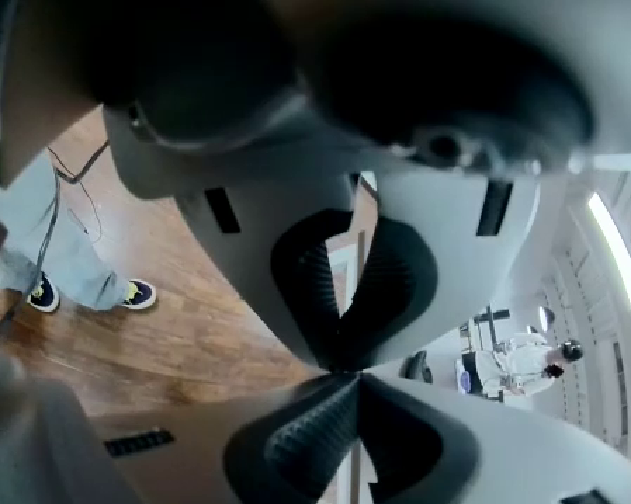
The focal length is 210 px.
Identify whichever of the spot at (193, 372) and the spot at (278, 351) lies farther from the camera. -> The spot at (278, 351)
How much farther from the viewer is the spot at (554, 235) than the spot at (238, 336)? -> 150.9 cm
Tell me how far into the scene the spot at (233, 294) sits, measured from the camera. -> 100.1 cm
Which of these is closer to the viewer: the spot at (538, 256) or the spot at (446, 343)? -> The spot at (446, 343)
